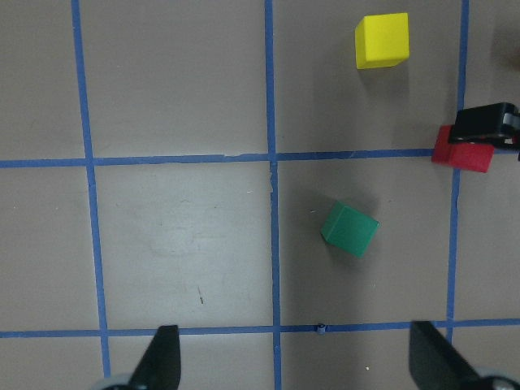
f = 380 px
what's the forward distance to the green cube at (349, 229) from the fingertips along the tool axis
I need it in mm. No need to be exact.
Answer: The green cube at (349, 229): 292 millimetres.
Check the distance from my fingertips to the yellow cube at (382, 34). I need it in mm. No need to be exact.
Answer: 377 millimetres, roughly.
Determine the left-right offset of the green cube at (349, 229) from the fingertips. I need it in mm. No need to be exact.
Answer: My estimate is 90 millimetres right.
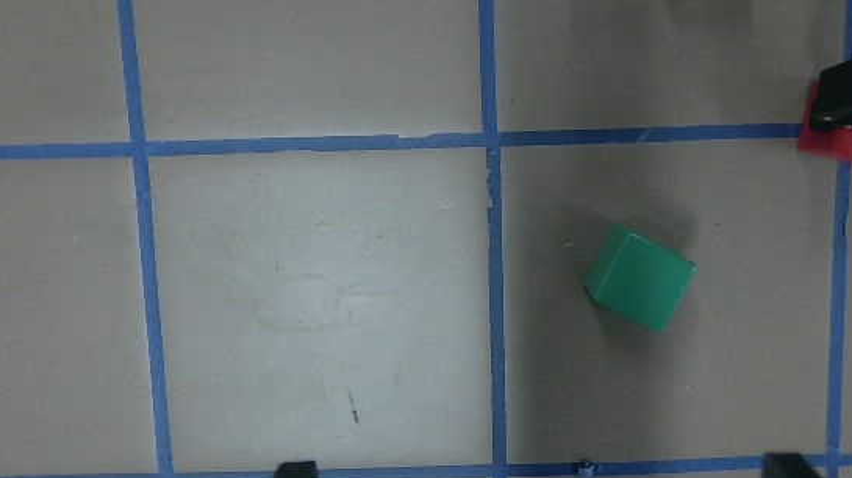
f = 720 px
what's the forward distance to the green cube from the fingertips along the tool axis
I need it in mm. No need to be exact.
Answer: The green cube: 292 millimetres.
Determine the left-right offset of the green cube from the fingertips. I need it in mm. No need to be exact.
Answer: My estimate is 85 millimetres right.
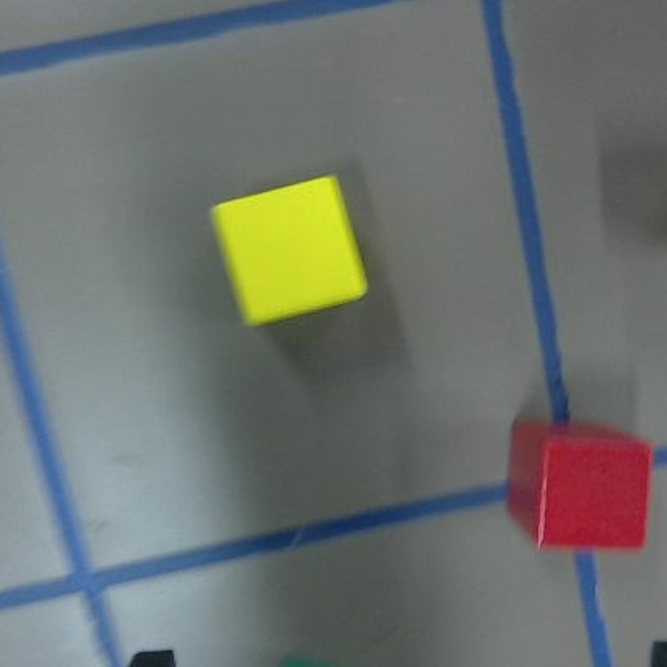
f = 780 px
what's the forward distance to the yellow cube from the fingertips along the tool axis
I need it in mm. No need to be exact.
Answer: The yellow cube: 161 millimetres.
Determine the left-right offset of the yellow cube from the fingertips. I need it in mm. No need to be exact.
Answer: My estimate is 37 millimetres left.
